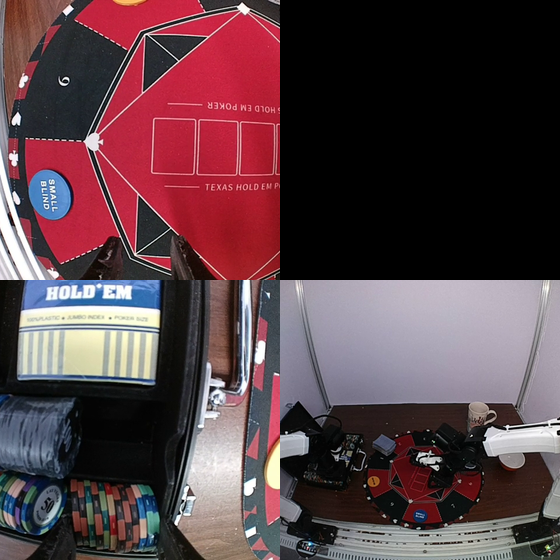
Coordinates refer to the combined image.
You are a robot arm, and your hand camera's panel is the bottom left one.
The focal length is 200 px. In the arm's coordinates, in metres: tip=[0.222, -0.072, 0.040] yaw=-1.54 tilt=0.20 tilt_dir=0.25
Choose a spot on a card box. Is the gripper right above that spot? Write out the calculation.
Card box: at (89, 332)
Where the gripper would land: (116, 525)
Offset right in the image ≈ -0.011 m
Offset up in the image ≈ 0.093 m
Image right, in the arm's axes = (cos(yaw), sin(yaw)) = (cos(-1.54), sin(-1.54)) = (0.031, -1.000)
Image up, in the arm's axes = (-sin(yaw), cos(yaw)) = (1.000, 0.031)
Move = offset right × image right + offset up × image up = -0.011 × (0.031, -1.000) + 0.093 × (1.000, 0.031) = (0.093, 0.014) m
New position = tip + move = (0.222, -0.072) + (0.093, 0.014) = (0.315, -0.058) m
Length of the move = √(0.093² + 0.014²) = 0.094 m
Lined up (within 0.02 m)? 0.094 ≥ 0.02, so no
